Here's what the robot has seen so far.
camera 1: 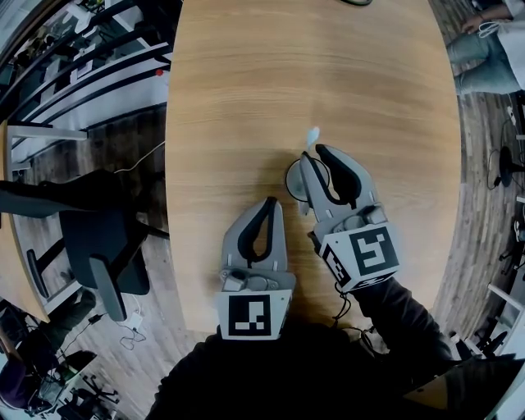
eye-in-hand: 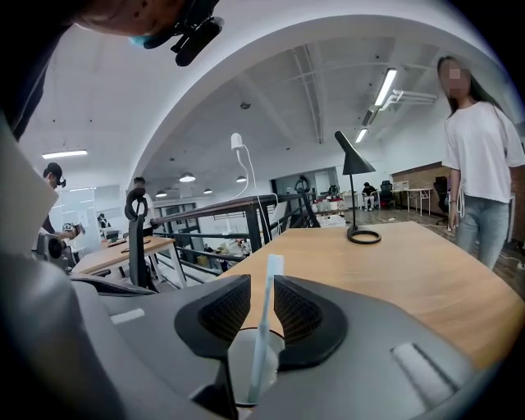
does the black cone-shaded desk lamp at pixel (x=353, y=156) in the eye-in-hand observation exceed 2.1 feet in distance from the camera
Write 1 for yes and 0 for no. 0
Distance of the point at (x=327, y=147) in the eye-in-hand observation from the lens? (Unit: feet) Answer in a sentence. Seen from the camera, the point at (x=327, y=147) in the eye-in-hand observation lies at a depth of 14.4 feet.
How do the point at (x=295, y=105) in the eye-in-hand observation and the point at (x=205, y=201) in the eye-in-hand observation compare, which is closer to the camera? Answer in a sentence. Of the two, the point at (x=295, y=105) in the eye-in-hand observation and the point at (x=205, y=201) in the eye-in-hand observation, the one nearest the camera is the point at (x=295, y=105) in the eye-in-hand observation.
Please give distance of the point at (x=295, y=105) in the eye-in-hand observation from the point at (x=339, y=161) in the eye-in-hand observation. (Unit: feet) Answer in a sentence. The actual distance between the point at (x=295, y=105) in the eye-in-hand observation and the point at (x=339, y=161) in the eye-in-hand observation is close to 9.5 feet.
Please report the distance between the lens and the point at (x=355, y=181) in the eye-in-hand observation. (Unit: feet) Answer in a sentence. From the look of it, the point at (x=355, y=181) in the eye-in-hand observation is 13.6 feet from the camera.
